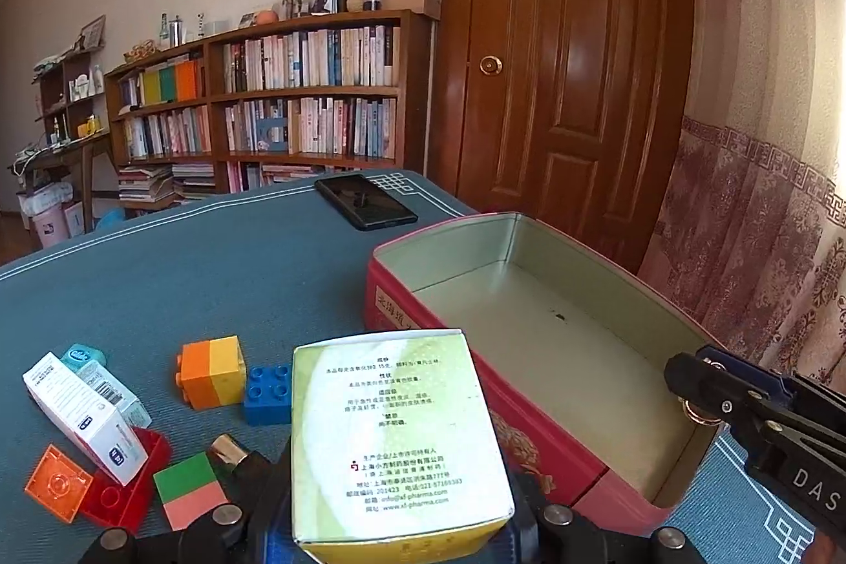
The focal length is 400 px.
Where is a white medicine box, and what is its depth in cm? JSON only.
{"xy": [85, 417], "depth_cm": 14.3}
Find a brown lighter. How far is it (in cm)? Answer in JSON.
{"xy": [231, 452], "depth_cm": 19.8}
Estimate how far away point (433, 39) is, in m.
1.042
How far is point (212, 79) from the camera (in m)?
1.184
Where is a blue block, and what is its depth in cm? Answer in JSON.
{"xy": [269, 394], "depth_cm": 22.7}
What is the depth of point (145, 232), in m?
0.427
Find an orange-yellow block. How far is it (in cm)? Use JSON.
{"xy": [211, 371], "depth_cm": 22.1}
